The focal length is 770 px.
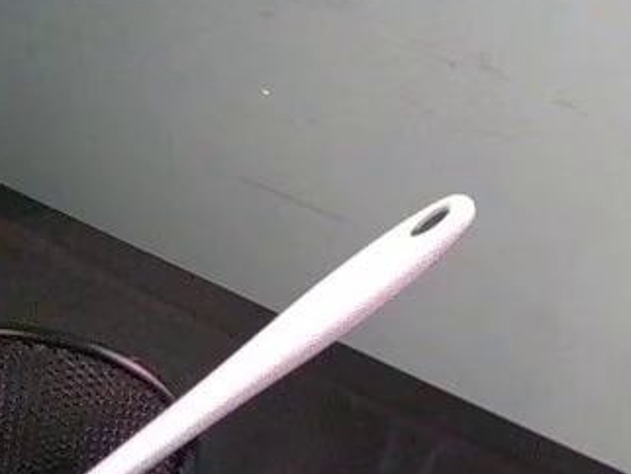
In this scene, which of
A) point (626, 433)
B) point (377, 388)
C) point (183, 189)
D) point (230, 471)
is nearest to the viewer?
point (230, 471)

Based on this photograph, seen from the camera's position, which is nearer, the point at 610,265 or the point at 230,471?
the point at 230,471

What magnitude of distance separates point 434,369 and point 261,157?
272mm

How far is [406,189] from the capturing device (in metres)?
0.724

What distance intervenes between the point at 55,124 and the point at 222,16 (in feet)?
0.754

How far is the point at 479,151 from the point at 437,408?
0.336 meters

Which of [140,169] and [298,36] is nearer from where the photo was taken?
[298,36]

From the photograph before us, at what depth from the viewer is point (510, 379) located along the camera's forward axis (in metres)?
0.742

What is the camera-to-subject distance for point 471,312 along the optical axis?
73.6cm

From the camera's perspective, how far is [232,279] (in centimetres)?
82.5

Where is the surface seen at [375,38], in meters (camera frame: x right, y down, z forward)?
(0.054, -0.174, 0.695)

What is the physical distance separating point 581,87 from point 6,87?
0.588m

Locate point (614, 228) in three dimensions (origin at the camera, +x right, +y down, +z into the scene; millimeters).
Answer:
(263, -8, 662)

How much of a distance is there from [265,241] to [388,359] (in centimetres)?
17.4

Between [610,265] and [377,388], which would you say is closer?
[377,388]

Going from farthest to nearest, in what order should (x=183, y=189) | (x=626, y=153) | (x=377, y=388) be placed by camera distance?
(x=183, y=189)
(x=626, y=153)
(x=377, y=388)

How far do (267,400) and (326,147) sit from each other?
39.5cm

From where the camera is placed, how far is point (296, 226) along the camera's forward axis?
77.8cm

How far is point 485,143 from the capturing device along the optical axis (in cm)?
68.4

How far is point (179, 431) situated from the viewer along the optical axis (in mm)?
201

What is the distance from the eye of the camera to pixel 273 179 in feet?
2.535

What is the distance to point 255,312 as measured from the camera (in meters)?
0.446

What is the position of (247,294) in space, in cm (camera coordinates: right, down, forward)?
(-7.0, 6.2, 82.4)
